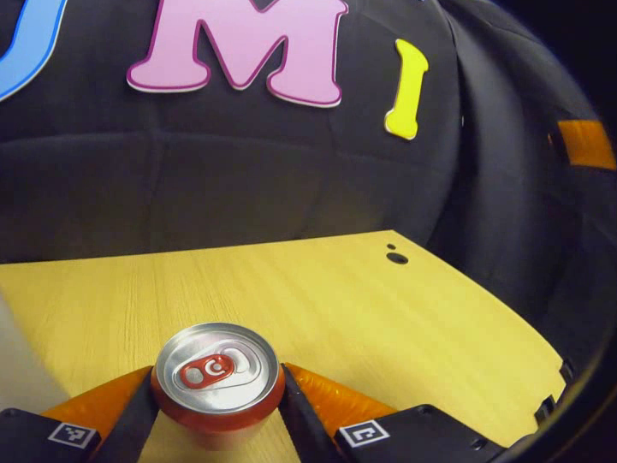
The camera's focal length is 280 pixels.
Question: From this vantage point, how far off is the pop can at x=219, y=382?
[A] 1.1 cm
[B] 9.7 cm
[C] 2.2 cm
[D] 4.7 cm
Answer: B

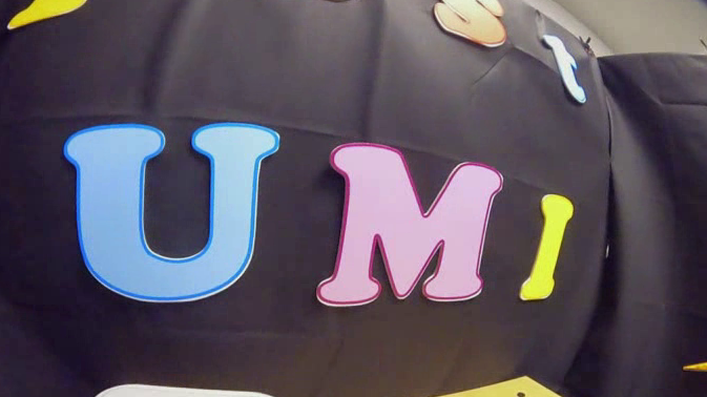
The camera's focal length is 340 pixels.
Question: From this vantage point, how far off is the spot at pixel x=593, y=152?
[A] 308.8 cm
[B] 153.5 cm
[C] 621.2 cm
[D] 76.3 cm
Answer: D

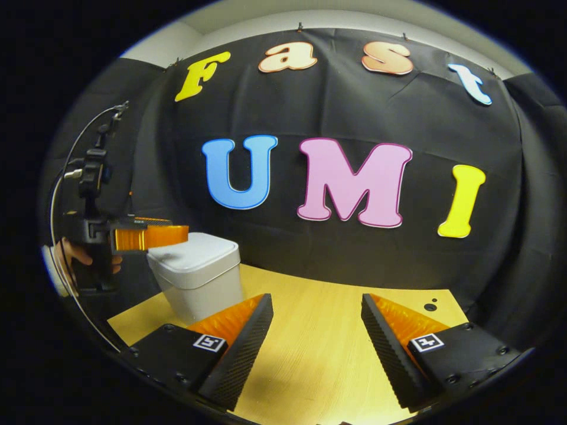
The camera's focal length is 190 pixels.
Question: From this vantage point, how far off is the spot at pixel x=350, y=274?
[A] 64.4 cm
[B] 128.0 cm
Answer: A

